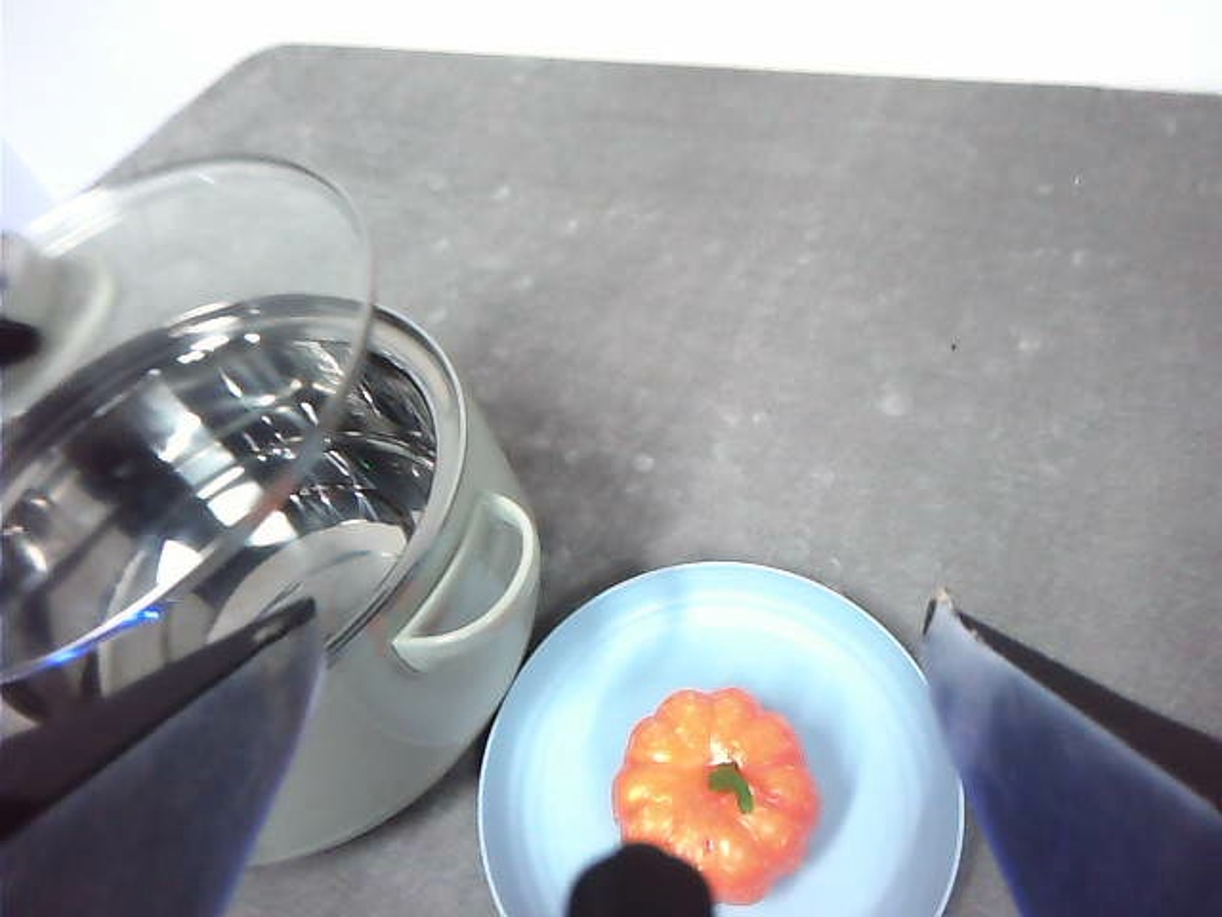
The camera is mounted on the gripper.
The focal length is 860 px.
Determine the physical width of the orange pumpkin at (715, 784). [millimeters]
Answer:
About 75 millimeters.
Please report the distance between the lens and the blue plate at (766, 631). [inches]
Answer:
About 16.1 inches.
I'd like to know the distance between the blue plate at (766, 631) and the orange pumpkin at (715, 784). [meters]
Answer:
About 0.104 meters.
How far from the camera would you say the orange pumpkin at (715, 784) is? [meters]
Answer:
About 0.319 meters.
